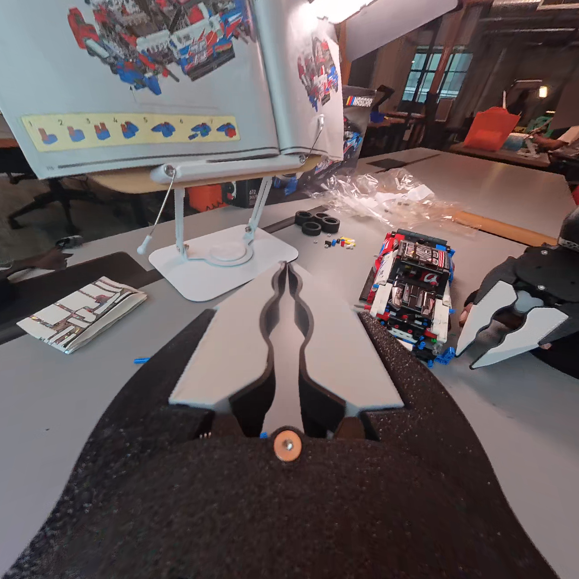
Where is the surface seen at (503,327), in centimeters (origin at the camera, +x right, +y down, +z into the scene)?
(31.5, 5.6, 35.8)

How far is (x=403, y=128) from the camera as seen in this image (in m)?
3.813

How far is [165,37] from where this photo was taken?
23.6 cm

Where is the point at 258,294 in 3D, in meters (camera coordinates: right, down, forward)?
(-0.013, 0.002, 0.105)

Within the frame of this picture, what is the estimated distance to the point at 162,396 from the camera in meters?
0.065

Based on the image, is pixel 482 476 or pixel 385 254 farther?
pixel 385 254

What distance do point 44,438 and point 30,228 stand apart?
2.306 metres

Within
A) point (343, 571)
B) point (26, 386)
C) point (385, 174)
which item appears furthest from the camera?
point (385, 174)

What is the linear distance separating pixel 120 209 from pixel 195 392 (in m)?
2.549

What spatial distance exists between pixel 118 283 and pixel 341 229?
1.470 feet

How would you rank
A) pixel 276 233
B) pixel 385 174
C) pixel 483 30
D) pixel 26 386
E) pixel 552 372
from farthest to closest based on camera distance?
pixel 483 30
pixel 385 174
pixel 276 233
pixel 552 372
pixel 26 386

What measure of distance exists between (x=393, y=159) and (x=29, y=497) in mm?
1423

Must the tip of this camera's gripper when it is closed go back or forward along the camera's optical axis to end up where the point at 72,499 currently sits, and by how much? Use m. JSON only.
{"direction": "back", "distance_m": 0.106}

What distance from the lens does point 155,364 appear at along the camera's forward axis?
0.074 m

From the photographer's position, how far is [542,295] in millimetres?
270

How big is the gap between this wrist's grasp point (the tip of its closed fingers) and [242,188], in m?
0.505

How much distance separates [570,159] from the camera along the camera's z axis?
90.58 inches

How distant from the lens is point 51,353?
0.853 ft

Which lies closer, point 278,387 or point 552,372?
point 278,387

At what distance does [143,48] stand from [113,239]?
31.9cm

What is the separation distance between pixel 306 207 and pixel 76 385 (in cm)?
59.0

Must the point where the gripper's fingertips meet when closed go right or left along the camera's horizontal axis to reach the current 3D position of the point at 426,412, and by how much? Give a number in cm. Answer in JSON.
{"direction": "right", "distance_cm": 3.5}

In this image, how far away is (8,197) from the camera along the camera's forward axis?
81.77 inches

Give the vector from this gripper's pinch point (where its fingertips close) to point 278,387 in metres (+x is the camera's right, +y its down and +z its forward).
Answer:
(-0.011, 0.117, 0.102)

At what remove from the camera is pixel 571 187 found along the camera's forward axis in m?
1.342

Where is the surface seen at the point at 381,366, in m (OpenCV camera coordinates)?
(0.028, 0.024, 0.074)

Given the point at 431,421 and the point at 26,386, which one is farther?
the point at 26,386
